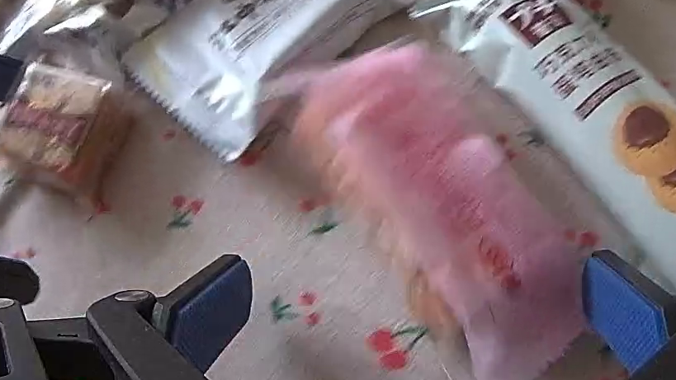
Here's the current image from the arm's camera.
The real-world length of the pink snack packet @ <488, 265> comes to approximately nine centimetres.
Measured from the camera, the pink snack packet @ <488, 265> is thirteen centimetres away.
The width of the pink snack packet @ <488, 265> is three centimetres.
